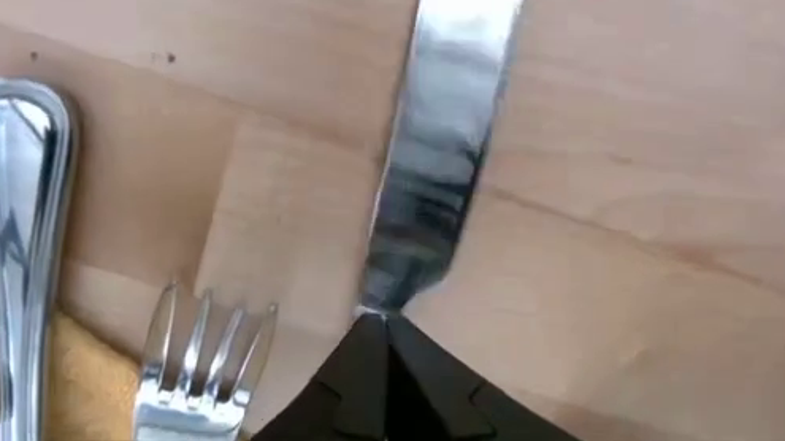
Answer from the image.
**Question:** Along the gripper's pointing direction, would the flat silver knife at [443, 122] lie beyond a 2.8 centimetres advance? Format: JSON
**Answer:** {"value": false}

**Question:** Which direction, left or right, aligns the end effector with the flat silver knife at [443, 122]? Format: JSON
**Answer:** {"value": "right"}

